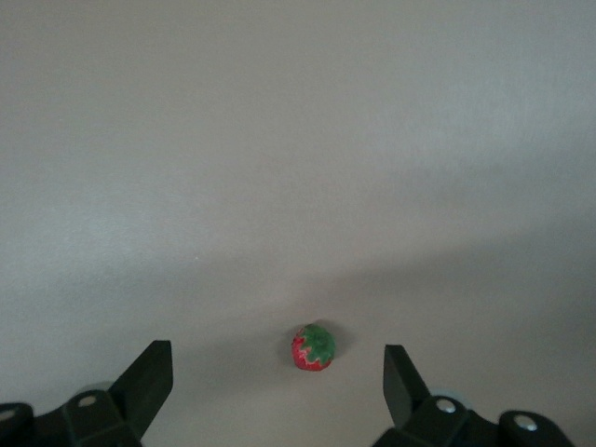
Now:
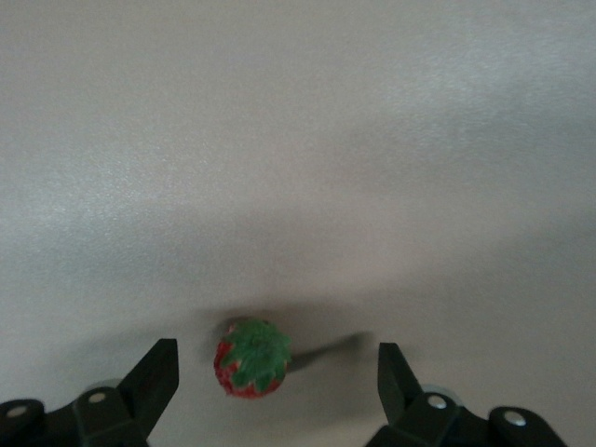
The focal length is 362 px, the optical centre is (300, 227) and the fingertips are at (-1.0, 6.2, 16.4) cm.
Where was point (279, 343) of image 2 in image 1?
[331, 339]
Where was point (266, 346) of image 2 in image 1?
[324, 339]
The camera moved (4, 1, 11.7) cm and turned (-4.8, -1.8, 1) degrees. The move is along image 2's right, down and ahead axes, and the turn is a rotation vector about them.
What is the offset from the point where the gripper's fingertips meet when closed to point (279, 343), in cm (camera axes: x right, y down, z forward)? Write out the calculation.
In image 1: (331, 339)
Lens distortion: small
With the camera's turn undone = (331, 339) rotated by (4.8, 1.8, -1) degrees = (343, 306)
Shift in x = 343 - 279 = 64 px
Pixels from centre = 343 - 300 = 43 px
Depth = (focal length * move right - pixels from centre * move ahead) / shift = (362 * 4 - 43 * 11.7) / 64 = (1448 - 503.1) / 64 = 944.9 / 64 = 14.8 cm
Right of the camera = (x - centre x) * depth / focal length = (279 - 300) * 14.8 / 362 = -0.9 cm
Down from the camera = (y - centre y) * depth / focal length = (343 - 227) * 14.8 / 362 = 4.7 cm
From the fingertips = (right, down, depth) - fingertips = (-0.9, 4.7, 14.8) - (-1.0, 6.2, 16.4) = (0.1, -1.5, -1.6) cm
Would closing now pinch that exact spot? maybe
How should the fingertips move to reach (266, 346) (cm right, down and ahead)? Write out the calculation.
In image 1: (324, 339)
Lens distortion: small
With the camera's turn undone = (324, 339) rotated by (4.8, 1.8, -1) degrees = (336, 306)
Shift in x = 336 - 266 = 70 px
Pixels from centre = 336 - 300 = 36 px
Depth = (focal length * move right - pixels from centre * move ahead) / shift = (362 * 4 - 36 * 11.7) / 70 = (1448 - 421.2) / 70 = 1026.8 / 70 = 14.7 cm
Right of the camera = (x - centre x) * depth / focal length = (266 - 300) * 14.7 / 362 = -1.4 cm
Down from the camera = (y - centre y) * depth / focal length = (346 - 227) * 14.7 / 362 = 4.8 cm
From the fingertips = (right, down, depth) - fingertips = (-1.4, 4.8, 14.7) - (-1.0, 6.2, 16.4) = (-0.4, -1.4, -1.7) cm
Would closing now pinch that exact spot? maybe
